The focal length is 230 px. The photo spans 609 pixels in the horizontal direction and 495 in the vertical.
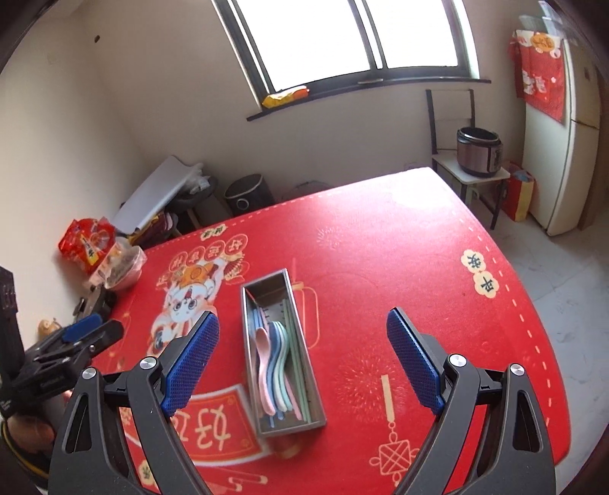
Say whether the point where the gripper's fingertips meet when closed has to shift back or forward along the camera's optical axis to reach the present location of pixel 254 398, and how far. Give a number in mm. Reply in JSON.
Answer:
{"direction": "forward", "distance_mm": 147}

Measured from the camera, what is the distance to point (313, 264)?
48.0 centimetres

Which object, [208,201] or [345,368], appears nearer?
[345,368]

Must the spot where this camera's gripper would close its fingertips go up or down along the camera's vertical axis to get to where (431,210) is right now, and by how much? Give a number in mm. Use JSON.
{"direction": "up", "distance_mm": 134}

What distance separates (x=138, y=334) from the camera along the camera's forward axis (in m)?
0.493

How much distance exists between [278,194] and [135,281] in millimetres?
1011

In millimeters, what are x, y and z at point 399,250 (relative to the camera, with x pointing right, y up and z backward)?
(195, 5, -430)

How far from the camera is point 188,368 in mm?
81

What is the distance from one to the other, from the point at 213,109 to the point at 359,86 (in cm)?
80.8

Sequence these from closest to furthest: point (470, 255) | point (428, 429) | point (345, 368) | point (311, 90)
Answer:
point (428, 429), point (345, 368), point (470, 255), point (311, 90)

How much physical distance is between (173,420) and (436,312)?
499 mm

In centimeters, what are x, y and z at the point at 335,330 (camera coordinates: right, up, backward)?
(5.8, -12.5, -36.2)

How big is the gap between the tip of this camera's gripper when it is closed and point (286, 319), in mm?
288

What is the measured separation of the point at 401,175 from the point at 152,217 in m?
1.042

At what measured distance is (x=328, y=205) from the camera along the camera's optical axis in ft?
2.007

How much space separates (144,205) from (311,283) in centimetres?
103.8

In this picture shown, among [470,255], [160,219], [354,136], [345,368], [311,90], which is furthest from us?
[354,136]

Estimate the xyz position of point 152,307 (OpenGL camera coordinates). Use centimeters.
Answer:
(-41.1, -15.1, -55.2)

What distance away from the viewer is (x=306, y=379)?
0.314 meters

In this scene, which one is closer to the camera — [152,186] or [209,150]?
[152,186]

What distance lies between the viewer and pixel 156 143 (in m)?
1.170

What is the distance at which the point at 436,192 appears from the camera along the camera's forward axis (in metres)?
0.512

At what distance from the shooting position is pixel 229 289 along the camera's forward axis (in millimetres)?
508

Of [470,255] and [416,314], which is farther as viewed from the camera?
[470,255]

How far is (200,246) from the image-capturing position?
68.1 centimetres

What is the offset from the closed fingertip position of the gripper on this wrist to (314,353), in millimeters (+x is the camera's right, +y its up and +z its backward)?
(21, -121, -214)

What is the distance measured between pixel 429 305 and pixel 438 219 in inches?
8.60
